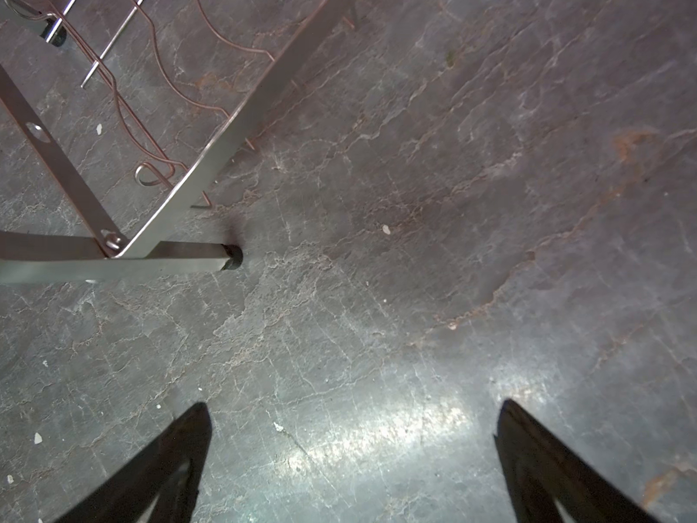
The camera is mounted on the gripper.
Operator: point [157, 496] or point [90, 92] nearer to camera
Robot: point [157, 496]
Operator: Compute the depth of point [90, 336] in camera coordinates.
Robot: 231 millimeters
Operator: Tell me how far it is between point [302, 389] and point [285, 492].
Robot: 66 millimeters
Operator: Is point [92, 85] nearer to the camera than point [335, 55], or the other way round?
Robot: point [335, 55]
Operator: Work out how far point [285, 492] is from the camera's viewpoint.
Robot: 195 millimeters
